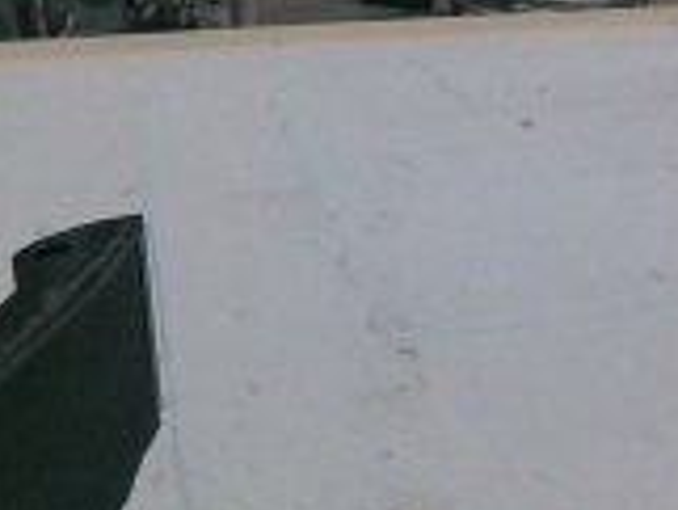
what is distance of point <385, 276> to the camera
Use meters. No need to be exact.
Roughly 0.27 meters.

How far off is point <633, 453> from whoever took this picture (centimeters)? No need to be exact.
Roughly 21 centimeters.

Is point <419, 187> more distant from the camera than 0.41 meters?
No.

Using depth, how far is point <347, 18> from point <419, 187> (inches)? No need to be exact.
Roughly 76 inches.

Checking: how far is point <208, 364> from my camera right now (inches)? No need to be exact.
Roughly 9 inches.

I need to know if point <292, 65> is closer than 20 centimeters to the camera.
No.

